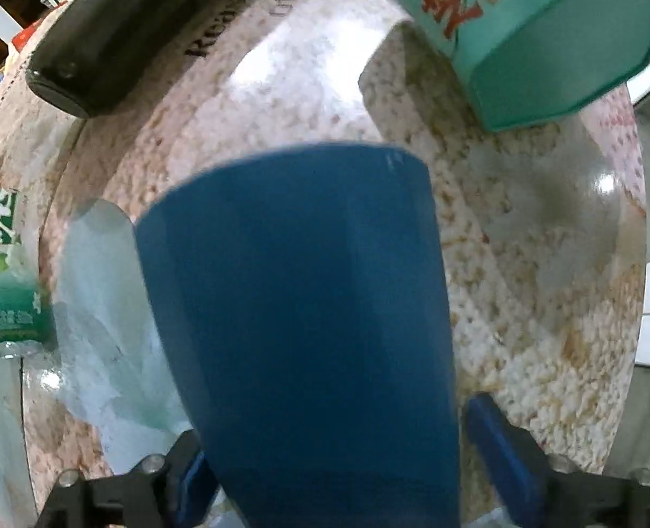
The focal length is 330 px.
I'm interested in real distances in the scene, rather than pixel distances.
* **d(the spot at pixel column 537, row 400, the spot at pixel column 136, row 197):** 19.9 cm
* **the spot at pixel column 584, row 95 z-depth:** 10.1 cm
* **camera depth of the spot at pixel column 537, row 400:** 10.5 cm
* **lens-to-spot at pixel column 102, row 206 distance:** 14.0 cm
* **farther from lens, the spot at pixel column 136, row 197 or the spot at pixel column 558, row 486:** the spot at pixel column 136, row 197
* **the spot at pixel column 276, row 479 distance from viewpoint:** 5.5 cm
